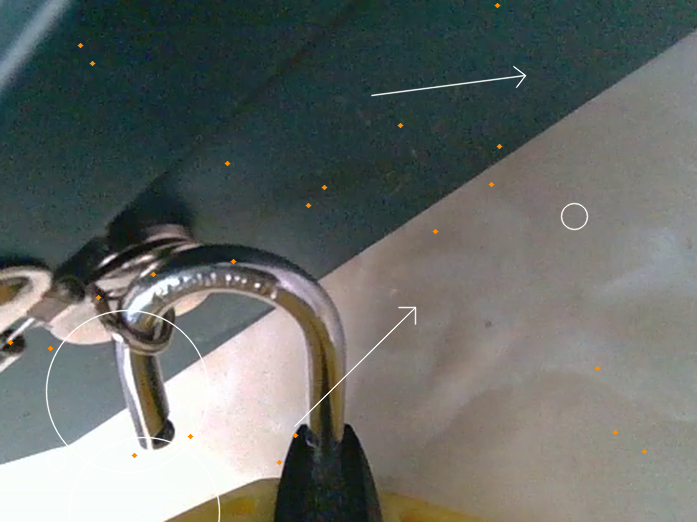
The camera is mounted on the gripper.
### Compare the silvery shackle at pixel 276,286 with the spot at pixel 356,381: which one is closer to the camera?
The silvery shackle at pixel 276,286.

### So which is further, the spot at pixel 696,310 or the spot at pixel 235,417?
The spot at pixel 235,417.

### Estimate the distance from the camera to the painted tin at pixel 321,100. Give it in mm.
58 millimetres.

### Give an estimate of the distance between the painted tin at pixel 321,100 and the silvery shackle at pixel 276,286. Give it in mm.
22 millimetres.

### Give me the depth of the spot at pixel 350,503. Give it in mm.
75 millimetres.

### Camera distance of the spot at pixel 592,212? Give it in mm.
86 millimetres.

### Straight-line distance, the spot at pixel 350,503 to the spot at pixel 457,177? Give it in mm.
50 millimetres.

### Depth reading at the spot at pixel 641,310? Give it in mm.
82 millimetres.

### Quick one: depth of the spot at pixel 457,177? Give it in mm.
90 millimetres.

